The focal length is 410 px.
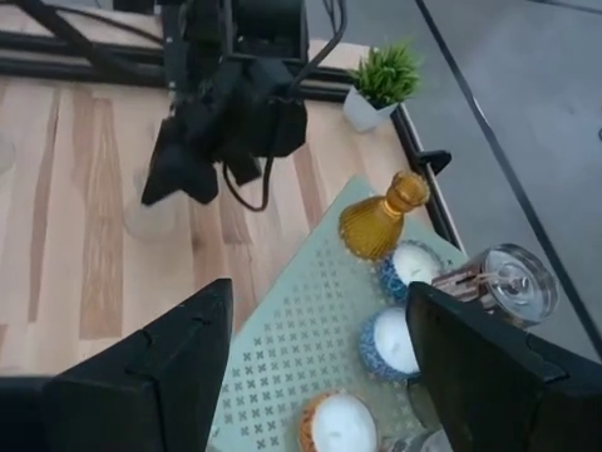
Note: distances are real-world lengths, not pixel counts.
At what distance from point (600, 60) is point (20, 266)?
425.8 centimetres

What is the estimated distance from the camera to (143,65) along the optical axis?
25.71 inches

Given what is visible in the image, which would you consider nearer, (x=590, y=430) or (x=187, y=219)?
(x=590, y=430)

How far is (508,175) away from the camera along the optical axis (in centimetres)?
229.7

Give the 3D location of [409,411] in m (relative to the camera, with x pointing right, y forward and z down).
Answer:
(0.097, 0.366, 0.165)

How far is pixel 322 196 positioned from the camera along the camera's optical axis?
0.653 meters

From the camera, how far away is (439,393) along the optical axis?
8.9 centimetres

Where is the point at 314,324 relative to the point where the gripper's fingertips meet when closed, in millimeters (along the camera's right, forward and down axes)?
(6, 267, 72)

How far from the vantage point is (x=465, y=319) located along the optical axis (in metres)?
0.082

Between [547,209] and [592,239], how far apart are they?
0.937ft

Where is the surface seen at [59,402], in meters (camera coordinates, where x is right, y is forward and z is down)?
(-0.022, 0.036, 0.016)

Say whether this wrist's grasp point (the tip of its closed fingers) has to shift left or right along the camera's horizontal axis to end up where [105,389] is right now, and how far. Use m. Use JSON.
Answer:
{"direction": "left", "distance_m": 0.027}

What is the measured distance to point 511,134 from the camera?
2.500m

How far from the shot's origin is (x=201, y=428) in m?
0.080

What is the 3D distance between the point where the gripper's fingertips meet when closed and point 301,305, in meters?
0.278

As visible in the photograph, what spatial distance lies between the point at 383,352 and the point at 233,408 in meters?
0.132

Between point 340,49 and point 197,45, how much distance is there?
347 mm

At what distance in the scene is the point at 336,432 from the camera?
311 mm

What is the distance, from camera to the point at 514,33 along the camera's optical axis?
3.192 metres

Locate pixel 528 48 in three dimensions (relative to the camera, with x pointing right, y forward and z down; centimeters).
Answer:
(171.7, 313.8, -134.2)

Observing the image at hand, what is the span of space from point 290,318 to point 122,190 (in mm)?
325

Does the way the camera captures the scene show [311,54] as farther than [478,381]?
Yes

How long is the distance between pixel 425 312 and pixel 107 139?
1.949 ft

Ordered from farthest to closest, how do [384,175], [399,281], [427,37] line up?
[427,37] > [384,175] > [399,281]

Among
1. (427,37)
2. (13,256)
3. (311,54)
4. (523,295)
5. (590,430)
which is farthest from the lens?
(427,37)

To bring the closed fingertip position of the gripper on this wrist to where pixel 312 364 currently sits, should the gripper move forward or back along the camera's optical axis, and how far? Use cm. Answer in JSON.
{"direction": "forward", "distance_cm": 24.9}
